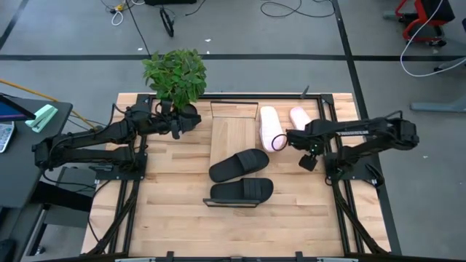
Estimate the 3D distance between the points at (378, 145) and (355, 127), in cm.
12.5
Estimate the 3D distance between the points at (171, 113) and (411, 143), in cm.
74.9
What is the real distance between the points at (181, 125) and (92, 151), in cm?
35.9
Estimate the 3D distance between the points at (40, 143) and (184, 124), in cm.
44.6
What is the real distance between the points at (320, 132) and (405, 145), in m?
0.238
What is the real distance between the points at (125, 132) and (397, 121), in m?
0.848
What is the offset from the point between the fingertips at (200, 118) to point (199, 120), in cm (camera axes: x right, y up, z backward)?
0.1, -0.9, 2.2
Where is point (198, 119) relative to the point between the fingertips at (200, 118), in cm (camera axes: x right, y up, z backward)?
-0.4, -0.6, 2.5
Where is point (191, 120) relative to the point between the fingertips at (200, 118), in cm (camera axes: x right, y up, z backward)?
-2.4, -0.9, 3.5
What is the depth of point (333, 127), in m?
0.759
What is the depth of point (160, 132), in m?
0.777
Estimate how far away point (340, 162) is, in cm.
91.7
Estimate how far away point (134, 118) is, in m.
0.685
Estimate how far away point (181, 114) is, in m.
0.818
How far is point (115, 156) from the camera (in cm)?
88.2
